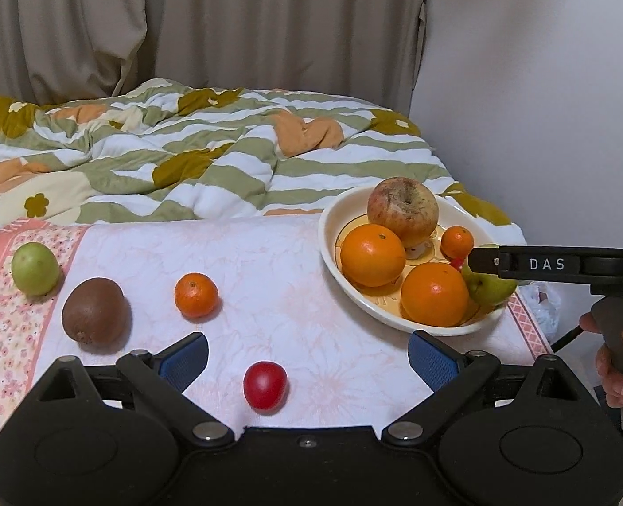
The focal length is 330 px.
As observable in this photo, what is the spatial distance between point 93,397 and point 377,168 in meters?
0.832

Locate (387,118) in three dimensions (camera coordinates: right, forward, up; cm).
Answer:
(26.3, 106.5, 47.0)

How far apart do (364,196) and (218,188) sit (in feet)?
1.170

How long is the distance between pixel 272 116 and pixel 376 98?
29.34 inches

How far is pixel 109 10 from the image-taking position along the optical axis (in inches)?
31.18

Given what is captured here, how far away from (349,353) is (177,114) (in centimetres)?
102.6

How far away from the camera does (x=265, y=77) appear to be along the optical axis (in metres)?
1.266

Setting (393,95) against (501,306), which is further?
(393,95)

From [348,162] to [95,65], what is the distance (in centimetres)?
110.3

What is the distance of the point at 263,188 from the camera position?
0.703 m

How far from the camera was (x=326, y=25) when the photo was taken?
3.694ft

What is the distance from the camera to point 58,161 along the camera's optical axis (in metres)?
0.692

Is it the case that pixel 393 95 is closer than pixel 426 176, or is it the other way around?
pixel 426 176

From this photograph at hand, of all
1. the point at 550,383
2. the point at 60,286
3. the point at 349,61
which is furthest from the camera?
the point at 349,61

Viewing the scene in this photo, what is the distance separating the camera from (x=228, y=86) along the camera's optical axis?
127.6 cm

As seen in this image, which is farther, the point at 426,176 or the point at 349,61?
the point at 349,61

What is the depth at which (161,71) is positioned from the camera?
1.126 metres

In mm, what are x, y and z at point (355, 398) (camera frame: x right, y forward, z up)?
(33, 227, -108)

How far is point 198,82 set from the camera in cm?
123.2

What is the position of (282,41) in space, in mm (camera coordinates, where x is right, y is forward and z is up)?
(-114, 1143, 860)

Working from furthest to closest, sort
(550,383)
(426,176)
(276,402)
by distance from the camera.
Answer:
1. (426,176)
2. (276,402)
3. (550,383)

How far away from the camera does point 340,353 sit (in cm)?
25.3

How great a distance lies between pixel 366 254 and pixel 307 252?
0.240ft
